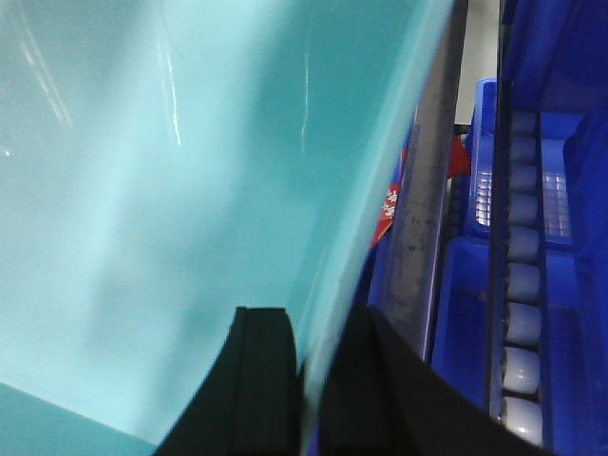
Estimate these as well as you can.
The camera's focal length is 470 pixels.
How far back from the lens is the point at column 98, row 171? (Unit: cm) It's roughly 18.6cm from the lens.
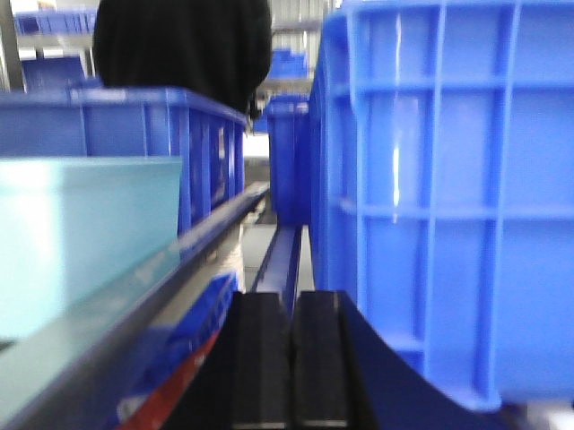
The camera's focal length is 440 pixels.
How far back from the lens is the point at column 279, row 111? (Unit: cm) It's roughly 63.3cm from the lens.
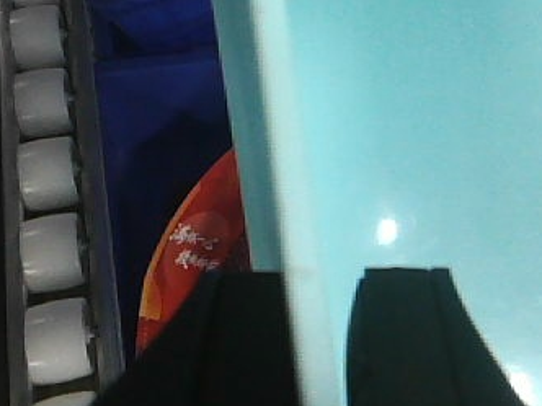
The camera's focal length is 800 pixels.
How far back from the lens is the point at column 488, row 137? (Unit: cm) It's roughly 21.0cm from the lens.
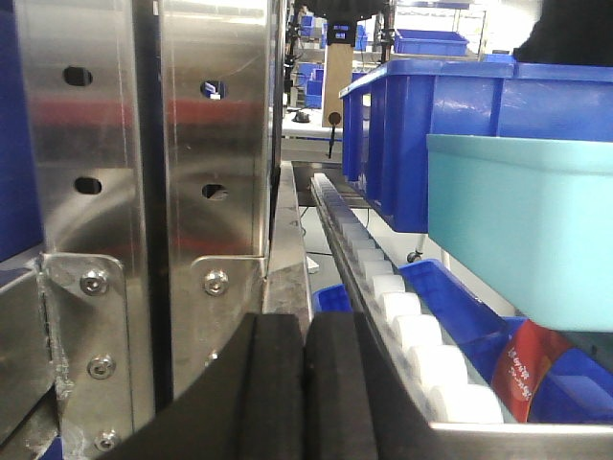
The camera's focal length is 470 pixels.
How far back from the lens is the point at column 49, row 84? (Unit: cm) It's roughly 20.9cm from the lens.
